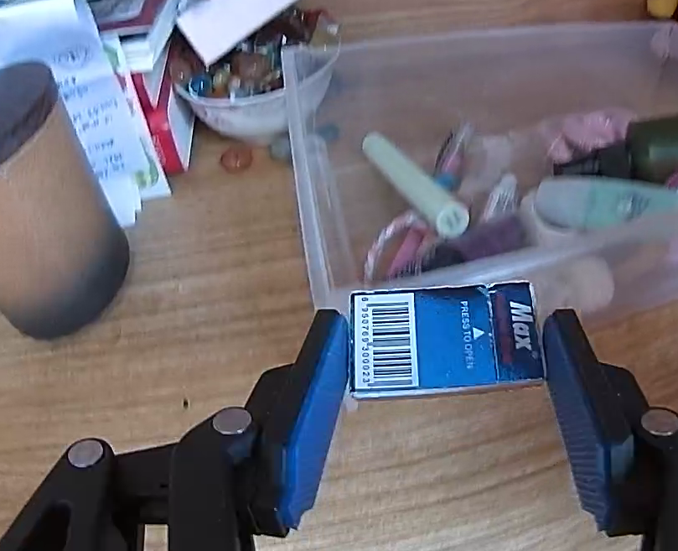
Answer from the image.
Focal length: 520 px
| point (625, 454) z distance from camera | 6.9 centimetres |
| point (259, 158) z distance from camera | 31.9 centimetres |
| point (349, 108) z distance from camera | 28.0 centimetres |
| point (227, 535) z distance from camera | 6.1 centimetres |
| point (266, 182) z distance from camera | 30.4 centimetres |
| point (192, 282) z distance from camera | 26.2 centimetres |
